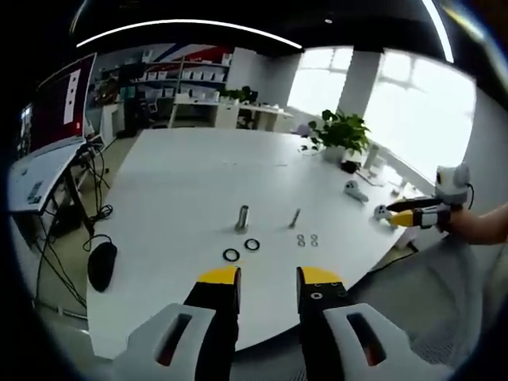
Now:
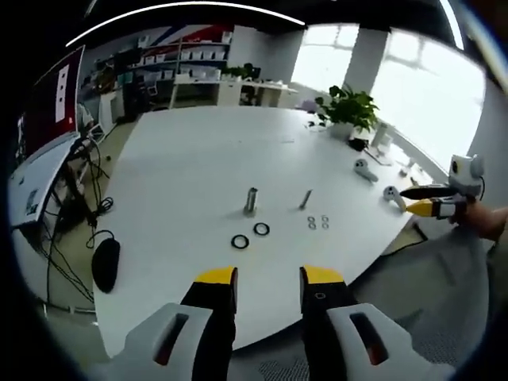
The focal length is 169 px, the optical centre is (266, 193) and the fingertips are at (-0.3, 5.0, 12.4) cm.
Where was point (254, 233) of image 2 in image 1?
[245, 248]
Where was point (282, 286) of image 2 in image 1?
[272, 297]
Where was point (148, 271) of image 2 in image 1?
[142, 277]
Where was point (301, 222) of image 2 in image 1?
[290, 240]
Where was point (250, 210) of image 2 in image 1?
[241, 227]
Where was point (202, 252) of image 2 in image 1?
[194, 262]
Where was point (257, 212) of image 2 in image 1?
[248, 229]
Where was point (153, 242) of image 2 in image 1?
[149, 250]
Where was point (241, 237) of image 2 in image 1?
[232, 251]
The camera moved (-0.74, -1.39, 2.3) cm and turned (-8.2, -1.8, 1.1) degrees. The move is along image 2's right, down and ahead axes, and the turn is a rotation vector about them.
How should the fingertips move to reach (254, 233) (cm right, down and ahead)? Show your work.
In image 1: (245, 248)
Lens distortion: too large to triangulate
Depth ≈ 33.6 cm
Right of the camera = (x - centre x) · depth / focal length = (254 - 266) · 33.6 / 169 = -2.4 cm
Down from the camera = (y - centre y) · depth / focal length = (233 - 193) · 33.6 / 169 = 8.0 cm
From the fingertips = (right, down, depth) - fingertips = (-2.4, 8.0, 33.6) - (-0.3, 5.0, 12.4) = (-2.1, 3.0, 21.2) cm
If I closed now, would that point be between the fingertips? no
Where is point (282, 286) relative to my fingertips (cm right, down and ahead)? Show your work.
In image 1: (272, 297)
Lens distortion: too large to triangulate
Depth ≈ 26.2 cm
Right of the camera ≈ 2.9 cm
Down from the camera ≈ 16.1 cm
From the fingertips = (right, down, depth) - fingertips = (2.9, 16.1, 26.2) - (-0.3, 5.0, 12.4) = (3.2, 11.1, 13.8) cm
If I closed now, would that point be between the fingertips? no
